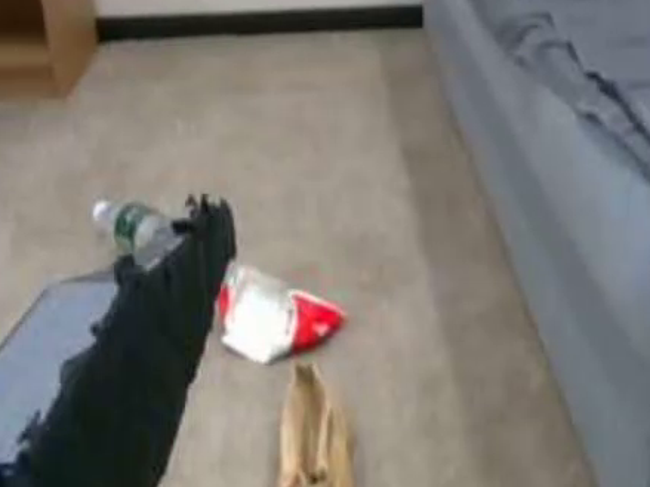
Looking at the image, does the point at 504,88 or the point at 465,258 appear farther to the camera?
the point at 465,258

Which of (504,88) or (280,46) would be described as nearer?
(504,88)

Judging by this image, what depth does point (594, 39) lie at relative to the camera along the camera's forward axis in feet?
2.448

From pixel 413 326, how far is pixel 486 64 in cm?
29.5

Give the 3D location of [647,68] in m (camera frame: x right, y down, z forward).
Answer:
(0.321, -0.131, 0.670)

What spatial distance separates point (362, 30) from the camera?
6.385ft

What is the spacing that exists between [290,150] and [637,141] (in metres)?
0.895

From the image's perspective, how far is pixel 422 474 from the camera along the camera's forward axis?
77.0 cm

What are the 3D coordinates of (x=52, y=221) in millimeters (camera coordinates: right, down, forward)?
(-418, -27, 1244)

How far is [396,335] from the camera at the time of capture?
0.953m

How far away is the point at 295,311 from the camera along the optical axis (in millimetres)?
944

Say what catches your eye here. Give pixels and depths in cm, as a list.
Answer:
- bottle (131, 222): 109.5 cm

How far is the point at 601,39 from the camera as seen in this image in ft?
2.445

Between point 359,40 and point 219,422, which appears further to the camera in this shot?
point 359,40

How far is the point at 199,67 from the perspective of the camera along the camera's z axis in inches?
69.83

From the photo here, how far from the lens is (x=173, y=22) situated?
1933 millimetres

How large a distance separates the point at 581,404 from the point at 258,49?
1.286m

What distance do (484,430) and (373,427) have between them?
12.7 cm
